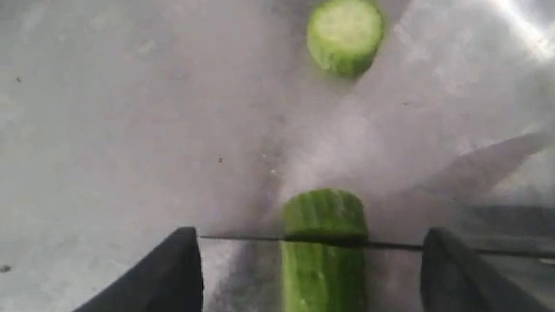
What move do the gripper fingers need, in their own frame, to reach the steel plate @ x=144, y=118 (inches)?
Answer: Left 2.2 inches, up 0.8 inches and forward 2.1 inches.
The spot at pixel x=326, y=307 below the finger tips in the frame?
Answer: Yes.
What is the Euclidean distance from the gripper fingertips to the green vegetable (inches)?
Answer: About 0.6 inches.
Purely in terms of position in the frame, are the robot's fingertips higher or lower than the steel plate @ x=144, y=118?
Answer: Lower.
